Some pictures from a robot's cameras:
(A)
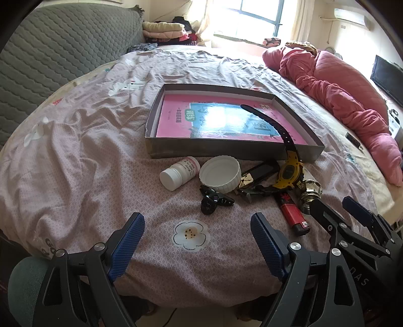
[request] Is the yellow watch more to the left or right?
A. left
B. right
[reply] B
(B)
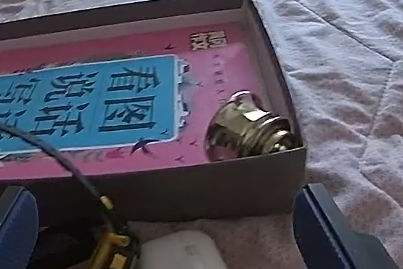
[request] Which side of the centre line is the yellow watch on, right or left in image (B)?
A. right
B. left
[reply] B
